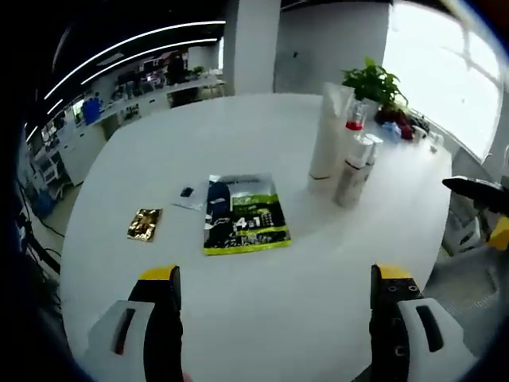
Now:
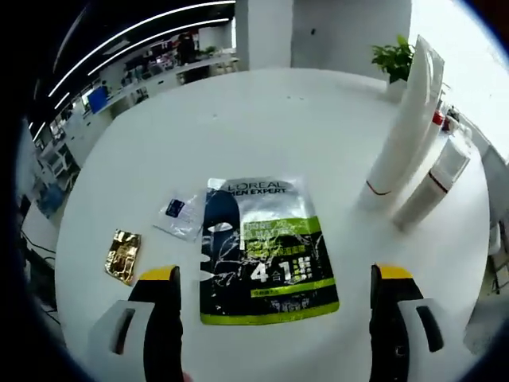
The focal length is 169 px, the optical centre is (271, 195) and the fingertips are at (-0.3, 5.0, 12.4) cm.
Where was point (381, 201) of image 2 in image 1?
[321, 185]
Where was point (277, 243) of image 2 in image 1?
[252, 207]
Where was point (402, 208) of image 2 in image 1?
[336, 188]
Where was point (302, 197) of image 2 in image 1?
[269, 184]
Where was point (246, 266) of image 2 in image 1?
[233, 219]
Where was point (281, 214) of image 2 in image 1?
[255, 193]
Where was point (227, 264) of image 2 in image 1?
[221, 219]
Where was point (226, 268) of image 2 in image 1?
[220, 221]
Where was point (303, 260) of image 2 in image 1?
[267, 216]
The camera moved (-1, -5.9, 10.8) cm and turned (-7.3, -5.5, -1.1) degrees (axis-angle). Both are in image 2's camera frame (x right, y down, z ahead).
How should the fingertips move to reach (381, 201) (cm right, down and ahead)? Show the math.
In image 1: (321, 185)
Lens distortion: too large to triangulate
Depth by eye ≈ 15.6 cm
Right of the camera ≈ 12.0 cm
Down from the camera ≈ 0.6 cm
Offset = (right, down, depth) − fingertips = (12.0, 0.6, 15.6) − (-0.3, 5.0, 12.4) = (12.3, -4.4, 3.2) cm
Between the fingers? no
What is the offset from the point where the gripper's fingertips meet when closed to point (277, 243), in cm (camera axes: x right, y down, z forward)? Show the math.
In image 1: (252, 207)
Lens distortion: small
Without the rotation = (252, 207) rotated by (7.3, 5.5, 1.1) degrees = (268, 185)
Shift in y = 185 − 243 = -58 px
Pixels from centre = 185 − 195 = -10 px
Depth = (focal length × move down − pixels from centre × move ahead) ÷ shift = (169 × (-5.9) − (-10) × 10.8) ÷ (-58) = (-997.1 − (-108)) ÷ (-58) = -889.1 ÷ (-58) = 15.3 cm
Right of the camera = (x − centre x) × depth ÷ focal length = (277 − 271) × 15.3 ÷ 169 = 0.5 cm
Down from the camera = (y − centre y) × depth ÷ focal length = (243 − 195) × 15.3 ÷ 169 = 4.3 cm
Offset = (right, down, depth) − fingertips = (0.5, 4.3, 15.3) − (-0.3, 5.0, 12.4) = (0.8, -0.7, 2.9) cm
Between the fingers? no
